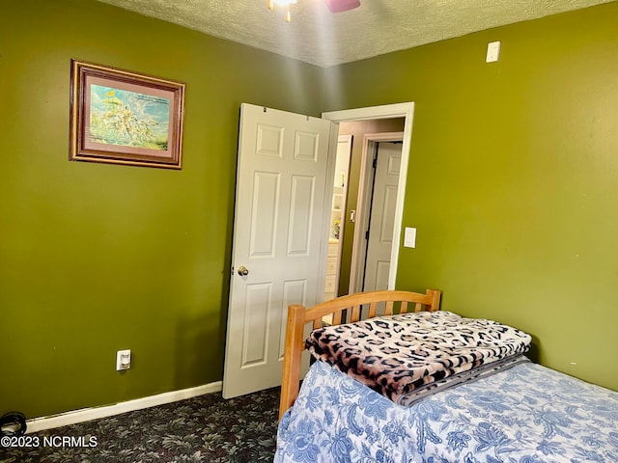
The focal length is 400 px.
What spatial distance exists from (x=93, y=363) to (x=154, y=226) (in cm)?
86

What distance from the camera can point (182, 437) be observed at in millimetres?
2236

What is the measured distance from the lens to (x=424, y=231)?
2355 mm

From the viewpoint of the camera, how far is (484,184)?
209 cm

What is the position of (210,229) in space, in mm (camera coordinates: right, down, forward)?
(-644, -16, 2633)

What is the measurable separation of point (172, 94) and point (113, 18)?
1.52 ft

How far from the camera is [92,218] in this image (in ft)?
7.29

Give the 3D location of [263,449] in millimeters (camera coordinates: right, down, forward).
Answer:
(-248, 1176, 2186)

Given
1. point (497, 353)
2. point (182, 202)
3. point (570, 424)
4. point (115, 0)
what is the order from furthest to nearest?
point (182, 202) → point (115, 0) → point (497, 353) → point (570, 424)

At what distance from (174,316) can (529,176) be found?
2164 mm

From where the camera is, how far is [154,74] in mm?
2314

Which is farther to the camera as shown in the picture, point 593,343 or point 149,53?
point 149,53

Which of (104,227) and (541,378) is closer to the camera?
(541,378)

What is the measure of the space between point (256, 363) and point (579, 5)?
2.63 m

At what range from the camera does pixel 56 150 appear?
2.09m

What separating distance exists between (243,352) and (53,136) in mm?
1689

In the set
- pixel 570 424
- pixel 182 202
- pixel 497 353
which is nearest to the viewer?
pixel 570 424

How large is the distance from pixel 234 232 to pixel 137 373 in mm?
1042

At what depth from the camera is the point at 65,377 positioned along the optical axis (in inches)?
88.7

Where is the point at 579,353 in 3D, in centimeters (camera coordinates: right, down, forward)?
(118, 53, 176)

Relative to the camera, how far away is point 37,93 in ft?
6.61

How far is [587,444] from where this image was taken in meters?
1.20
